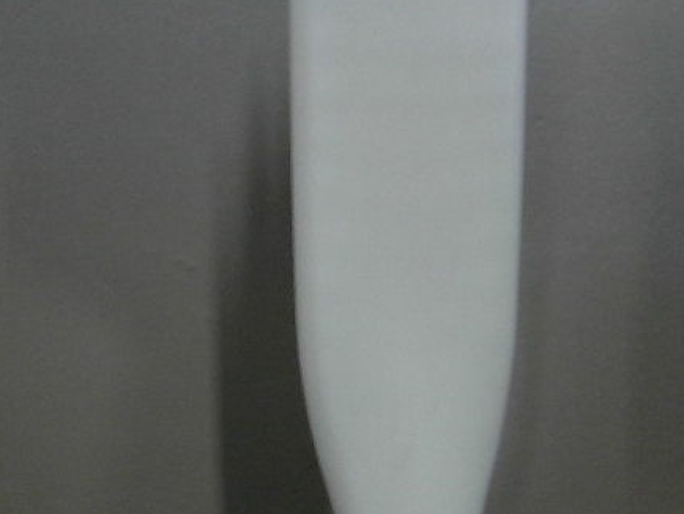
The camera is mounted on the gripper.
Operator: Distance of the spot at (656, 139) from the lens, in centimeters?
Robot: Maybe 25.7 centimeters.
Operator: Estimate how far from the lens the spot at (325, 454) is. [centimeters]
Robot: Depth: 12.9 centimeters.
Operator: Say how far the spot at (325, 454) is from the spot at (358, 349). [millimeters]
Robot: Estimated: 21 millimeters.
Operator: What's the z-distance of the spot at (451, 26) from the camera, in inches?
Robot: Estimated at 4.7 inches.
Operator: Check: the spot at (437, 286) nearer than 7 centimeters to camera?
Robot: No.
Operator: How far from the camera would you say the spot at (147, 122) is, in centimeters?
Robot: 26.3 centimeters, roughly.
